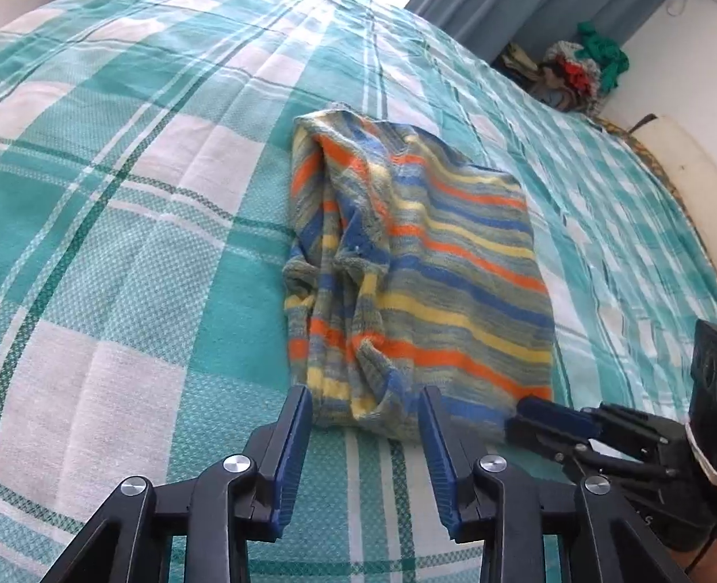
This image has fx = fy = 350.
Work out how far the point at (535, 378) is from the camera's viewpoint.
About 20.7cm.
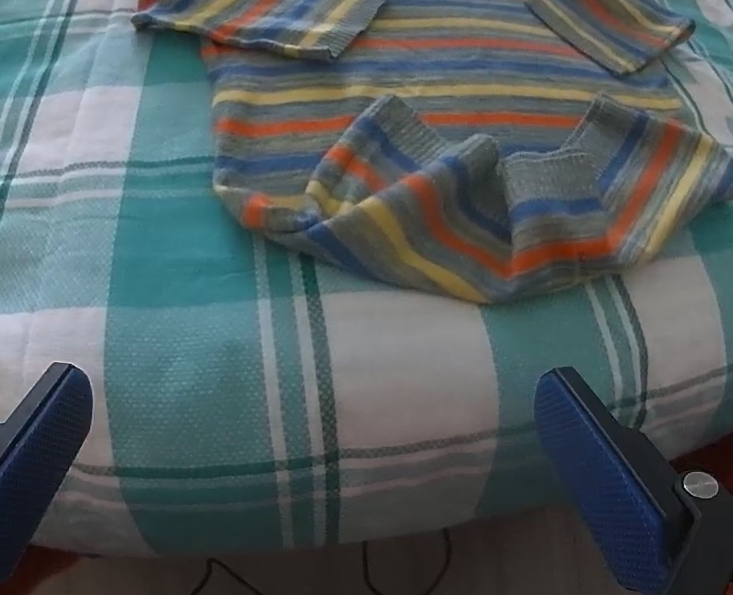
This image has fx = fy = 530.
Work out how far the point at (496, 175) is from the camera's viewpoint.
About 27.3cm.
